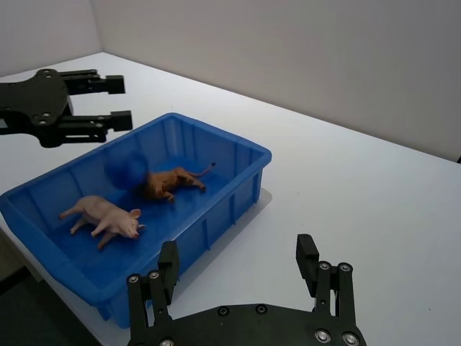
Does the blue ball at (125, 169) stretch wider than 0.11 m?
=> no
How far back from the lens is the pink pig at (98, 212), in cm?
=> 31.7 cm
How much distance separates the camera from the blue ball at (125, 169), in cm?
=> 37.9 cm
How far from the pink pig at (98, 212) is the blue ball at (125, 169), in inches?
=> 3.1 in
